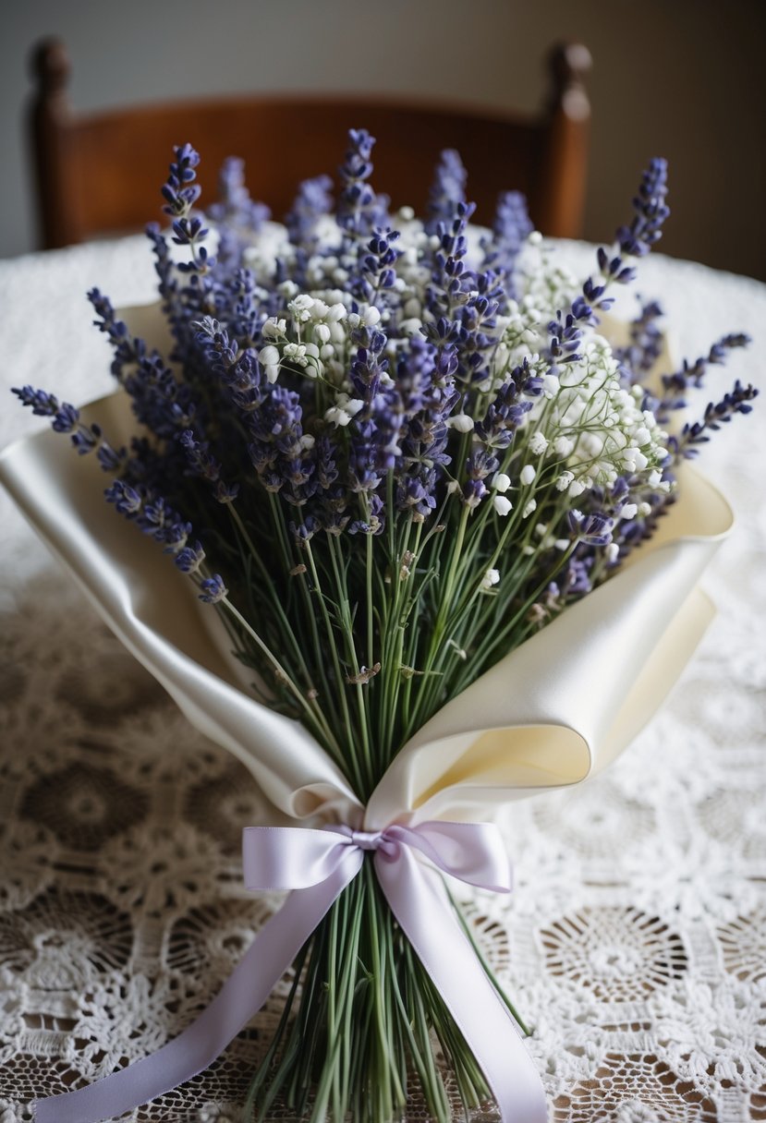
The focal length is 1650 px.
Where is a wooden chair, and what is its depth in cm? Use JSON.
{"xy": [300, 147], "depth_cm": 119.8}
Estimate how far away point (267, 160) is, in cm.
120.3
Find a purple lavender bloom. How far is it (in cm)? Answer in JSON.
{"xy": [451, 265], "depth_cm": 64.3}
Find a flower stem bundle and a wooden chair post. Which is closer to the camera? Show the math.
Flower stem bundle: pixel (386, 508), depth ≈ 64.8 cm
Wooden chair post: pixel (53, 145), depth ≈ 114.9 cm
Comparison: 64.8 < 114.9
Answer: flower stem bundle
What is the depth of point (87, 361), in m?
0.990
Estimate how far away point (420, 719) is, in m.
0.686
